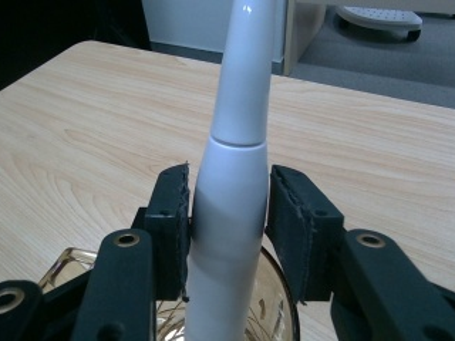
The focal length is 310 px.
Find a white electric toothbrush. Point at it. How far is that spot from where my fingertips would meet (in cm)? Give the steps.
Where the fingertips would meet: pixel (227, 193), depth ≈ 11.2 cm
White electric toothbrush: pixel (231, 188), depth ≈ 8.6 cm
Forward = object depth − fingertip depth = 8.6 − 11.2 = -2.6 cm
Right of the fingertips ≈ -0.1 cm
Down from the fingertips ≈ -0.3 cm
Distance = √(forward² + right² + down²) = √((-2.6)² + (-0.1)² + (-0.3)²) = 2.6 cm
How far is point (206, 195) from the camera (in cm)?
8.9
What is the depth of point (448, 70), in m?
1.248
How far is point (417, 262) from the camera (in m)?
0.200
